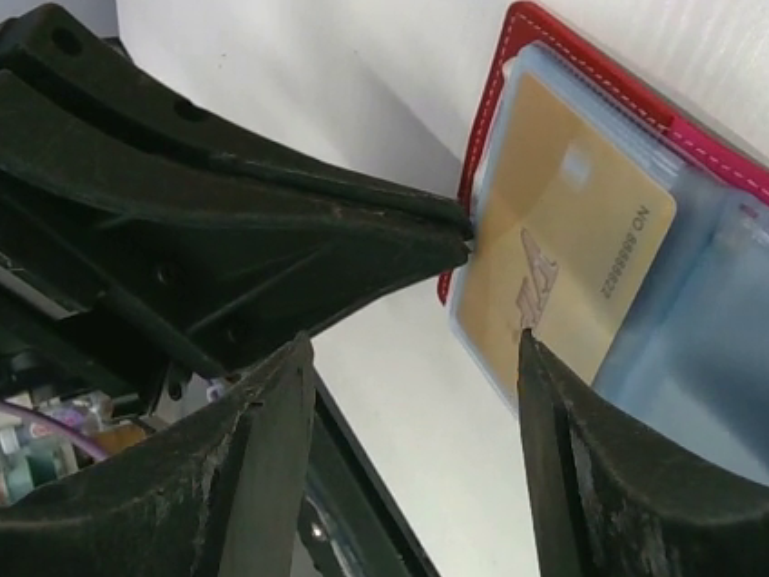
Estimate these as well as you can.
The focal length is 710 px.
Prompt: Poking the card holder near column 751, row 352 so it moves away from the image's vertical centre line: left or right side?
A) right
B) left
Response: B

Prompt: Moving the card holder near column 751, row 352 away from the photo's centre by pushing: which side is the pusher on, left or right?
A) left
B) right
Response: A

